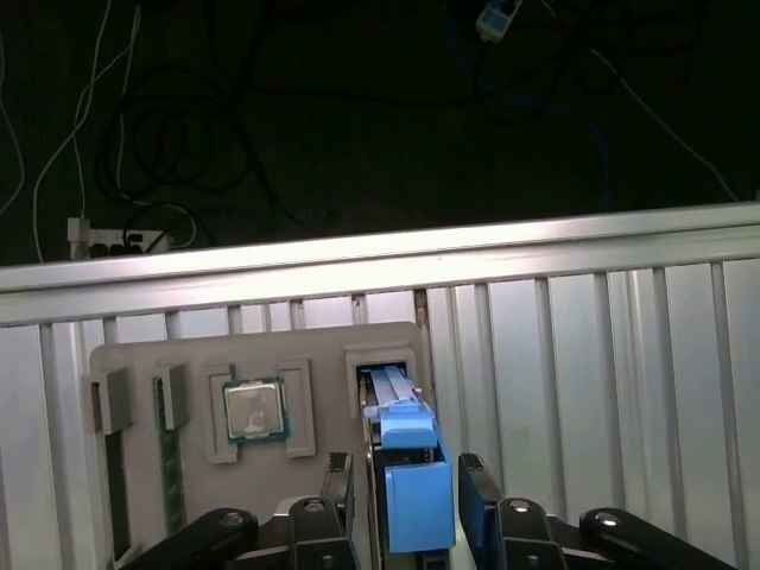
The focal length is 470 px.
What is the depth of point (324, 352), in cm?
29.1
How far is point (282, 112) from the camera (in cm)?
111.7
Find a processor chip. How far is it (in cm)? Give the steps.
Pixel: (252, 410)
Opposite edges: (252, 380), (259, 440)
Size in the image = √((259 - 252)² + (440 - 380)²) = 60 px
Real size ≈ 3.6 cm
Depth = focal length × real size / size in the image = 470 × 3.6 / 60 = 28.2 cm
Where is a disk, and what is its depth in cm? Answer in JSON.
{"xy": [410, 500], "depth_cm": 14.3}
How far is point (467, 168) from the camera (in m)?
1.128
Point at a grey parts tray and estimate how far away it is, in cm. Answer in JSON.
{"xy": [311, 358], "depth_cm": 29.0}
